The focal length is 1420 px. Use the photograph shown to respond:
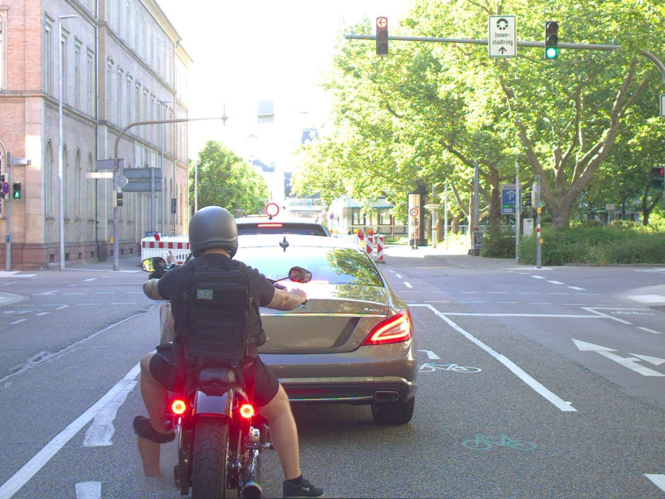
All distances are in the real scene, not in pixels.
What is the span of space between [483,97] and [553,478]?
49.9 m

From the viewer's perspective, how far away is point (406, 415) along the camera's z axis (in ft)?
34.6

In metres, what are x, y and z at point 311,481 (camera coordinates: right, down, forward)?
(-0.11, 1.24, 7.69)

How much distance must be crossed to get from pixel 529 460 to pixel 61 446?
3.24 metres

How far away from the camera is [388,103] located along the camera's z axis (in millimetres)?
76431

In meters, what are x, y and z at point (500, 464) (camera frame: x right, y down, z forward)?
(1.08, 1.37, 9.16)

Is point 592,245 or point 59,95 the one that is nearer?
point 59,95

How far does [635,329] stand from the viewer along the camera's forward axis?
2199 centimetres

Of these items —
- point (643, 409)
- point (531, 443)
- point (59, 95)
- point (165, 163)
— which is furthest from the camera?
point (165, 163)

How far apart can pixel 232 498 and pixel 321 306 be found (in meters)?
2.25

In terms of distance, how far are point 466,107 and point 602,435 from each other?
59899 millimetres

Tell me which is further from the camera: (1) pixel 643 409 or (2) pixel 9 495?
(1) pixel 643 409

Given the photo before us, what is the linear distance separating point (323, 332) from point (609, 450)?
211cm

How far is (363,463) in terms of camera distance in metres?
9.21

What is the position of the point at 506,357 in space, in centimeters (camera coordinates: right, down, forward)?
(200, 124, 1648)

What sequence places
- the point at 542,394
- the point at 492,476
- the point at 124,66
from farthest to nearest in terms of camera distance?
the point at 124,66 > the point at 542,394 > the point at 492,476

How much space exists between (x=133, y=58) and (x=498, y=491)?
59.5 m

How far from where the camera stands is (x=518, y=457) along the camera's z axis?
31.3 ft

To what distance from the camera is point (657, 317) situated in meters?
25.2

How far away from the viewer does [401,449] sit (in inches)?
380

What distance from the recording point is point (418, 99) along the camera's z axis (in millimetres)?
71211

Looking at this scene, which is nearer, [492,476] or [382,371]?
[492,476]

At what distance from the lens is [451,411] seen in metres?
11.7
